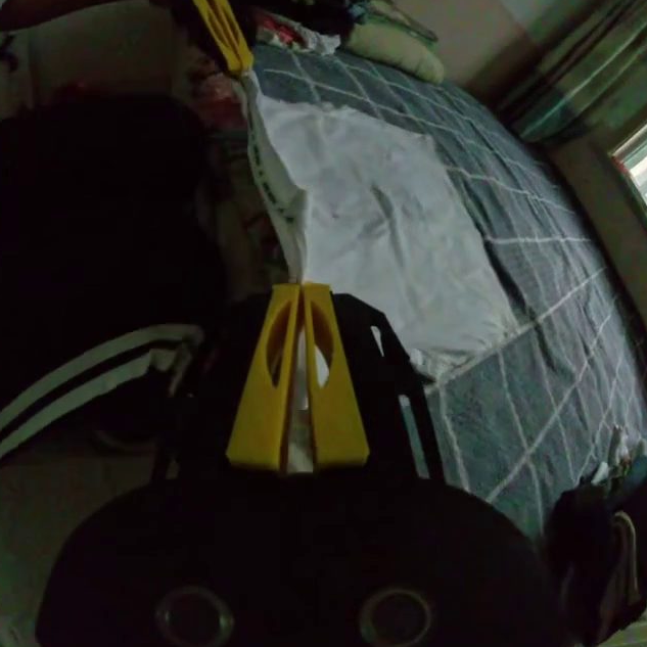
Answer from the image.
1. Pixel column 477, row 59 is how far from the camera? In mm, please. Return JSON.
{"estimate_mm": 1081}
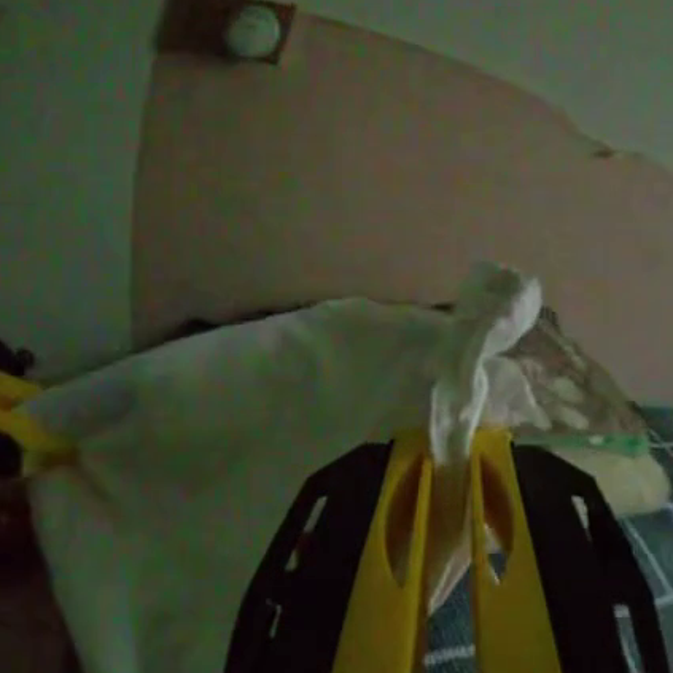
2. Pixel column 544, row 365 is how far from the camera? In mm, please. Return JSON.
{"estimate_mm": 817}
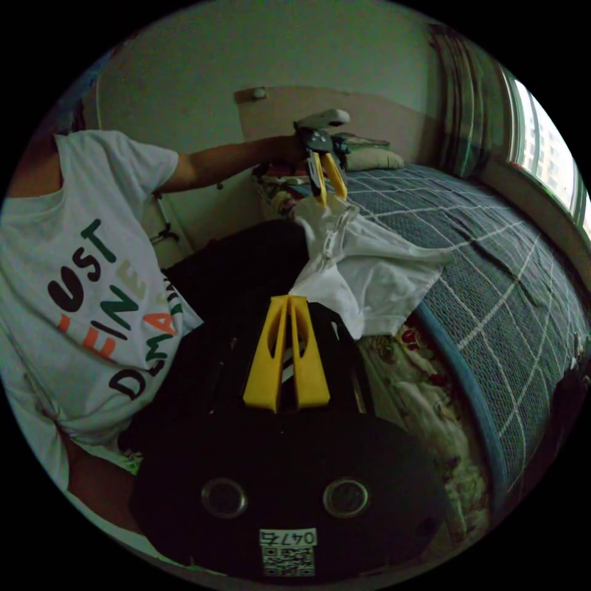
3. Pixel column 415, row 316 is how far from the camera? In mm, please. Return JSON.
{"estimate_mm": 244}
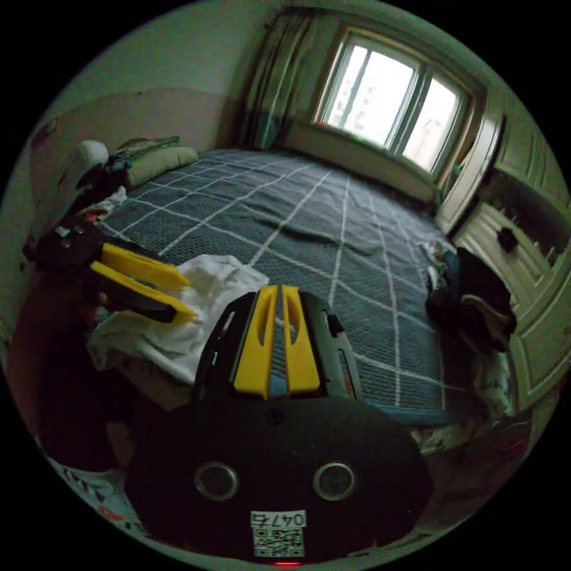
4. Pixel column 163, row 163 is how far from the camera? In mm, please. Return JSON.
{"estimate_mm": 550}
